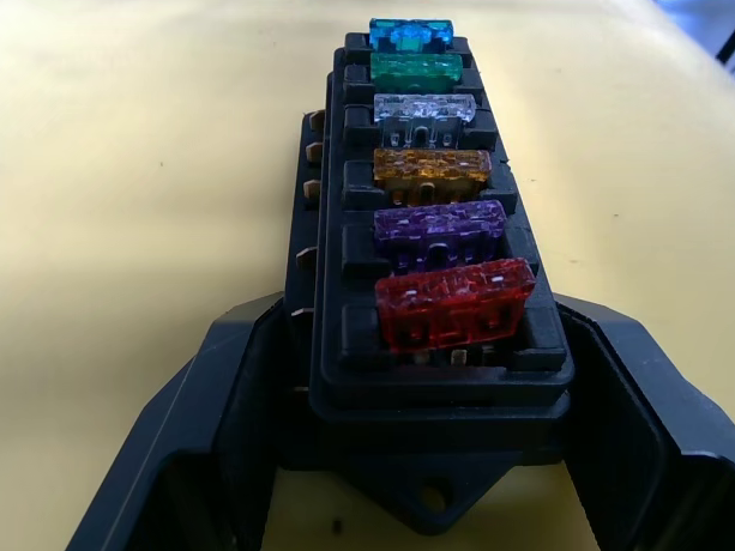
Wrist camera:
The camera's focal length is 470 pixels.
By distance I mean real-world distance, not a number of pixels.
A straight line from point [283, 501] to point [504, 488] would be 0.038 m long.
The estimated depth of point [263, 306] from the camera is 0.082 m.
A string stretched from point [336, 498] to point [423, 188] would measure 0.057 m.
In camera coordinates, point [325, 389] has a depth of 0.066 m.
